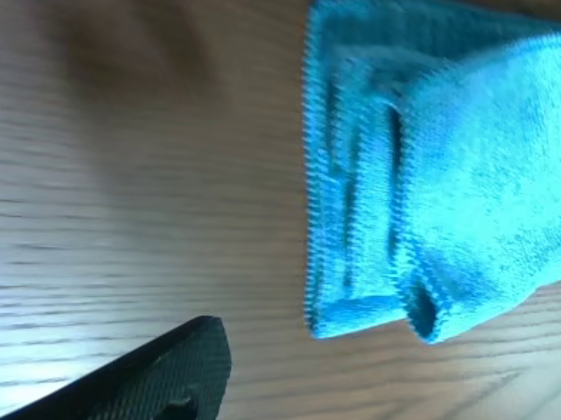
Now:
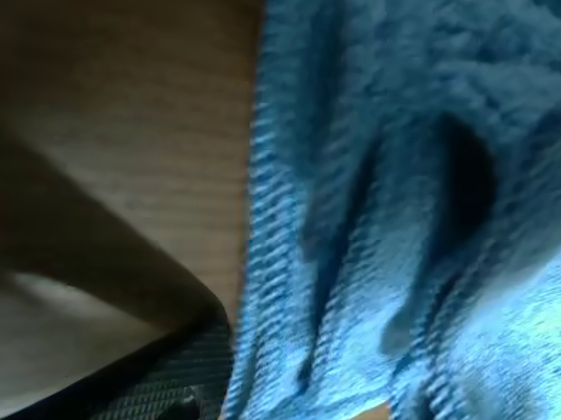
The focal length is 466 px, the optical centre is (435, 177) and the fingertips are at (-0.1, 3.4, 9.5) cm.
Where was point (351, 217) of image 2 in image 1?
[353, 161]
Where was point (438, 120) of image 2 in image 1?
[383, 108]
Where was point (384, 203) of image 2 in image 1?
[367, 151]
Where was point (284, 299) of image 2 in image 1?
[331, 224]
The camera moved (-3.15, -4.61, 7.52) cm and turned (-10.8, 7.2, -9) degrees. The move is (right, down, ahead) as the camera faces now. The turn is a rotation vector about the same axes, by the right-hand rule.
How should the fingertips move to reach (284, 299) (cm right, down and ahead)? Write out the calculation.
In image 1: (331, 224)
Lens distortion: small
Corrected for the turn = (331, 224) rotated by (10.8, -7.2, 9) degrees = (268, 114)
Shift in y = 114 − 299 = -185 px
Pixels from centre = 114 − 177 = -63 px
Depth = (focal length × move down − pixels from centre × move ahead) / shift = (466 × (-4.61) − (-63) × 7.52) / (-185) = (-2148.26 − (-473.76)) / (-185) = -1674.5 / (-185) = 9.1 cm
Right of the camera = (x − centre x) × depth / focal length = (284 − 435) × 9.1 / 466 = -2.9 cm
Down from the camera = (y − centre y) × depth / focal length = (299 − 177) × 9.1 / 466 = 2.4 cm
From the fingertips = (right, down, depth) − fingertips = (-2.9, 2.4, 9.1) − (-0.1, 3.4, 9.5) = (-2.8, -1.0, -0.4) cm
If I closed now, would that point be between the fingertips? maybe
